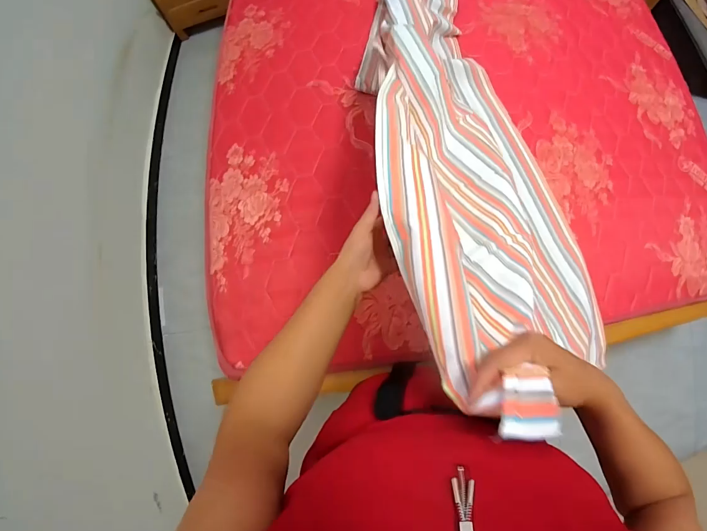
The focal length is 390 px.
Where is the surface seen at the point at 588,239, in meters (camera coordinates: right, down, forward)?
(0.654, -0.079, 0.933)

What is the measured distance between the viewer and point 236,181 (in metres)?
1.049

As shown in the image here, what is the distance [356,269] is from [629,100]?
3.870 feet

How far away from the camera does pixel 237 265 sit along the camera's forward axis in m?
1.005

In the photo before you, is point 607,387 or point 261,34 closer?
point 607,387

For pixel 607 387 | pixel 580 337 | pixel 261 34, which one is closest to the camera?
pixel 607 387

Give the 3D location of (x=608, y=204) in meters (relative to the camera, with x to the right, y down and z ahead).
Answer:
(0.746, -0.190, 0.945)

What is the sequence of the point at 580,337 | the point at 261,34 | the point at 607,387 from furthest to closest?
the point at 261,34 > the point at 580,337 > the point at 607,387

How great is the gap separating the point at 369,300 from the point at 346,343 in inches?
4.76

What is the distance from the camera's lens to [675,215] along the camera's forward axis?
2.964 feet

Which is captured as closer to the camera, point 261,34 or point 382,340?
point 382,340

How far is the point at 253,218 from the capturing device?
102.3 centimetres

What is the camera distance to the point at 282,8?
1.138m

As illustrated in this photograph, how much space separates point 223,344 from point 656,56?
1.803 m

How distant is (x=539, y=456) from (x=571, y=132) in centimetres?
105.0

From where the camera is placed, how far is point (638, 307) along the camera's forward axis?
88.8 centimetres

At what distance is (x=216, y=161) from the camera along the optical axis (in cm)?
106.2

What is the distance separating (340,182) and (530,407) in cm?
84.6

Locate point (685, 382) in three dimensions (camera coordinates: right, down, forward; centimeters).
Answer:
(159.0, 58.7, 128.7)

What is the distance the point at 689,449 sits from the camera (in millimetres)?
1223

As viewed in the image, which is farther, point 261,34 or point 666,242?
point 261,34

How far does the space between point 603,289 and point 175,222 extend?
1712 mm

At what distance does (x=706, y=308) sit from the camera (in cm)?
86.8
